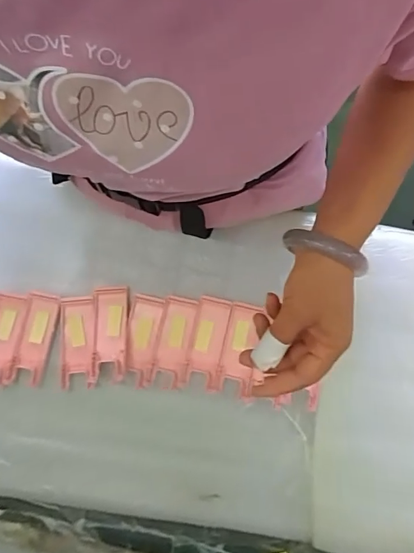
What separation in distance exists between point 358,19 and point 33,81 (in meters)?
0.178

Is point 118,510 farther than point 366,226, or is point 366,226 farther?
point 118,510

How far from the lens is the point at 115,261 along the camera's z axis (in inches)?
21.31

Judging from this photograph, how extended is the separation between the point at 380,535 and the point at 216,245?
14.12 inches

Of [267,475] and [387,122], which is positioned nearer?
[387,122]

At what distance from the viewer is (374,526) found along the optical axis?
49.1 centimetres

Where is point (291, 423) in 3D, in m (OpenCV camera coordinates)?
(0.099, 0.162, 0.517)

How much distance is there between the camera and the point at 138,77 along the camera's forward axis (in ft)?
0.744

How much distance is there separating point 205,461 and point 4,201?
15.85 inches

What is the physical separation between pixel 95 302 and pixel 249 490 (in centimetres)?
27.2

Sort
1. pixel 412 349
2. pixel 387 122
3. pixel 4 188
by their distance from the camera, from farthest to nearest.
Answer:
pixel 4 188 → pixel 412 349 → pixel 387 122

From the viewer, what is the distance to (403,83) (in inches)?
11.93

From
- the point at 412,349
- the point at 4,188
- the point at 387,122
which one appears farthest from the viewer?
the point at 4,188

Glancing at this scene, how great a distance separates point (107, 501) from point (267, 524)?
177 mm

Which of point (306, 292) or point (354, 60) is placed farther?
point (306, 292)

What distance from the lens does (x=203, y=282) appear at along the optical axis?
52.8cm

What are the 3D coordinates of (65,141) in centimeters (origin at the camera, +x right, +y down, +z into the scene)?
(-8.8, -8.6, 26.6)

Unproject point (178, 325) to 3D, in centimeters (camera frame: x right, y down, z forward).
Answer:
(-3.2, 5.3, 53.0)

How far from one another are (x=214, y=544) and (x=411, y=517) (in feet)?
0.699

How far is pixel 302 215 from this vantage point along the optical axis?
1.698ft

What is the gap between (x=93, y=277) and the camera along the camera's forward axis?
0.542 metres

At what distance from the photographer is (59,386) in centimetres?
52.7

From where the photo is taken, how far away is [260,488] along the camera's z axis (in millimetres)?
508
